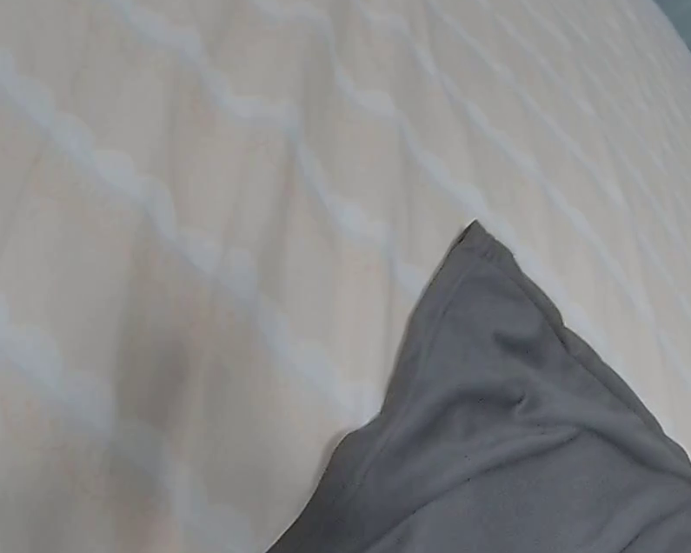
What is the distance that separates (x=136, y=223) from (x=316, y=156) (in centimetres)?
9.7

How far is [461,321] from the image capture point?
23.0 centimetres

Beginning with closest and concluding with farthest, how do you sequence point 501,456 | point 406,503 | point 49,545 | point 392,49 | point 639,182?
1. point 49,545
2. point 406,503
3. point 501,456
4. point 392,49
5. point 639,182

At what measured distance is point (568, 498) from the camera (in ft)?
0.724

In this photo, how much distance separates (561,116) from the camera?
0.381m

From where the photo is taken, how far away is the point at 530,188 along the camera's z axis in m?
0.316

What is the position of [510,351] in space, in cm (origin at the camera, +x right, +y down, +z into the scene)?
(9.1, 4.0, 23.8)

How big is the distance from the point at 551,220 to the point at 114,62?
0.287 meters

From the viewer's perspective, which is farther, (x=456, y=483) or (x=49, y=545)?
(x=456, y=483)

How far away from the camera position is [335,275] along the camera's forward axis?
219 mm

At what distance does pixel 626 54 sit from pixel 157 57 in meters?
0.622

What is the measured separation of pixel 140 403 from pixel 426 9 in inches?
13.69

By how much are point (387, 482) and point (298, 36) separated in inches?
9.96

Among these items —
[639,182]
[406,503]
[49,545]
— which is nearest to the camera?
[49,545]

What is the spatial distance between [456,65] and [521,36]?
132 millimetres

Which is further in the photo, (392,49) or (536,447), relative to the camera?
(392,49)

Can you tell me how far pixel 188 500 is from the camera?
0.154m

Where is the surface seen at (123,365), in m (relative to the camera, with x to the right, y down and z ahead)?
(-0.085, 0.030, 0.166)

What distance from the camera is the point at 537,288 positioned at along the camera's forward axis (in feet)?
0.871

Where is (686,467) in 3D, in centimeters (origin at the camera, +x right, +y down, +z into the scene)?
(28.9, 15.0, 29.2)

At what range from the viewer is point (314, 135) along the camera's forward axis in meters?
0.246

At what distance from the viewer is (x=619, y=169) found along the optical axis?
15.89 inches

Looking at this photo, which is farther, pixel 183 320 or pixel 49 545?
pixel 183 320
